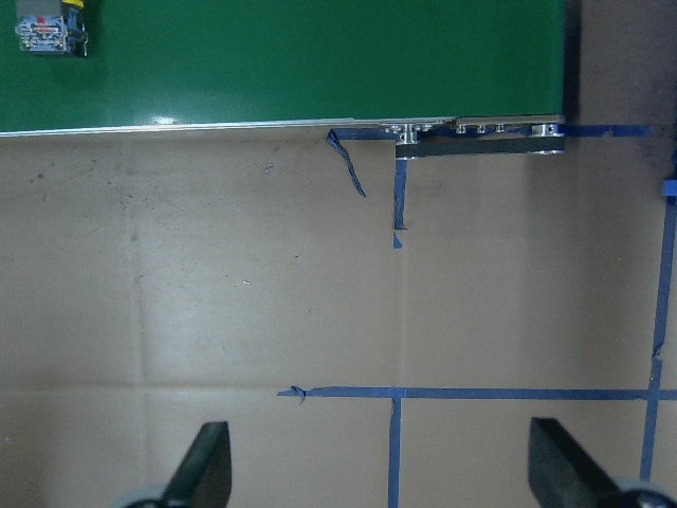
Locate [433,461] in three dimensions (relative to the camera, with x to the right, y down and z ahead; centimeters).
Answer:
(8.9, 20.1, 47.6)

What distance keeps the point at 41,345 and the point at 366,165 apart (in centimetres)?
35.7

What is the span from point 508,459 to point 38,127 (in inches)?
19.72

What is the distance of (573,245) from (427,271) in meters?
0.132

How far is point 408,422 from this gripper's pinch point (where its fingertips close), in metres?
0.332

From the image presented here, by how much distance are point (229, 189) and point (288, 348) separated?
0.518ft

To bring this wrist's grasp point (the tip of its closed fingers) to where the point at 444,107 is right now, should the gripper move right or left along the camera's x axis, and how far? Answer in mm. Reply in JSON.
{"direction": "right", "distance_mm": 64}

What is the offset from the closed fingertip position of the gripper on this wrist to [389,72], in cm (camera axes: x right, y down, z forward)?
(2.4, -19.0, 20.0)

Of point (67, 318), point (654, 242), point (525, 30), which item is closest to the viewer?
point (525, 30)

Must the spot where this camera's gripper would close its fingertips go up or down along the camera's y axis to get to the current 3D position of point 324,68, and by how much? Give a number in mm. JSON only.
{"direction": "up", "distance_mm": 194}

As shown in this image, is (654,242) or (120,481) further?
(120,481)

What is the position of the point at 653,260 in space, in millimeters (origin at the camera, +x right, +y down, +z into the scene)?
(280, 6, 439)

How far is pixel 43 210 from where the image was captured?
456 mm

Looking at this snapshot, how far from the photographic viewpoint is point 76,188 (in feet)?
1.483

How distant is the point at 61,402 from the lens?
48.4 centimetres

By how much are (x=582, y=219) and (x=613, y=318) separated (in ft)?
0.315

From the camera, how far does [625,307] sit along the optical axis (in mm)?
446

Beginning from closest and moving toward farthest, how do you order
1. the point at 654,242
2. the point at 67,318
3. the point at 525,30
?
the point at 525,30
the point at 654,242
the point at 67,318

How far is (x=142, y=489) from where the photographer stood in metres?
0.493

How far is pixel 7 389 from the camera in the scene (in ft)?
1.589

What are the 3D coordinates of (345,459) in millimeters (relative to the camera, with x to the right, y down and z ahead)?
(5, 200, 479)

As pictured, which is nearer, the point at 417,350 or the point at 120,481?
the point at 417,350

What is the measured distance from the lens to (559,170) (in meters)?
0.431

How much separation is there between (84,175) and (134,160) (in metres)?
0.050

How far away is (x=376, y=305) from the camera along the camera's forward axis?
1.497 feet

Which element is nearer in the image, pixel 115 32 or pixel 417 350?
pixel 115 32

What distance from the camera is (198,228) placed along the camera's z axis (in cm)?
45.3
